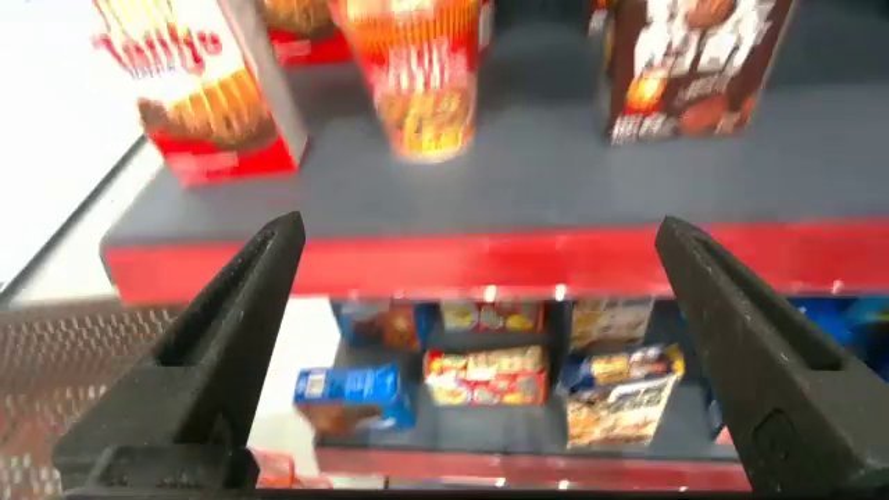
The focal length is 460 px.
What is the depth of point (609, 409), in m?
0.49
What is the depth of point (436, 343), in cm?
67.4
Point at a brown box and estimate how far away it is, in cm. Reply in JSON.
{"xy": [689, 47], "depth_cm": 26.4}
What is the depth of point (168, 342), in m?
0.08
